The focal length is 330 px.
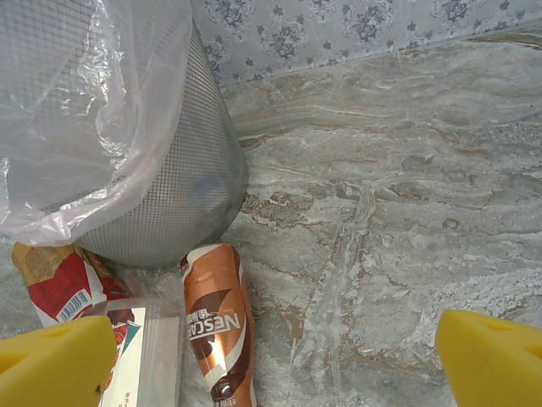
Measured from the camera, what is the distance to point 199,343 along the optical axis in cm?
26.5

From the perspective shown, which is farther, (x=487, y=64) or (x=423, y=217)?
(x=487, y=64)

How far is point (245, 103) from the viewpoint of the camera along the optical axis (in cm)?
47.3

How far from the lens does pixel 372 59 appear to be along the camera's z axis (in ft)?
1.500

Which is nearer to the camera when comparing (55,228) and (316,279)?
(55,228)

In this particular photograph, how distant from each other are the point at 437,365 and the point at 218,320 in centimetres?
17.9

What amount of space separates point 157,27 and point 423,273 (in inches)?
11.16

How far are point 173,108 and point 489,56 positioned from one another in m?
0.413

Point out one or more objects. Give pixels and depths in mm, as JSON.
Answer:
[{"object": "translucent bag", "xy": [76, 127], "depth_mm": 165}]

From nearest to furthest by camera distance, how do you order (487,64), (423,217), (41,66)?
(41,66)
(423,217)
(487,64)

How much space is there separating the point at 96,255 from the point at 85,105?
0.260 m

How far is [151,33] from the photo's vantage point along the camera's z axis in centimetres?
17.4

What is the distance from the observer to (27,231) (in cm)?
19.3

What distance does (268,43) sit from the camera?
18.47 inches

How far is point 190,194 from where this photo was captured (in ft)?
0.957

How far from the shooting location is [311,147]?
40.4 cm

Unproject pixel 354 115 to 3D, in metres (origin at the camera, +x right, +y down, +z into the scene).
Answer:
(0.103, -0.110, 0.414)

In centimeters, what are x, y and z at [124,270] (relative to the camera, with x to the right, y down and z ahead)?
(-16.9, 7.6, 37.7)
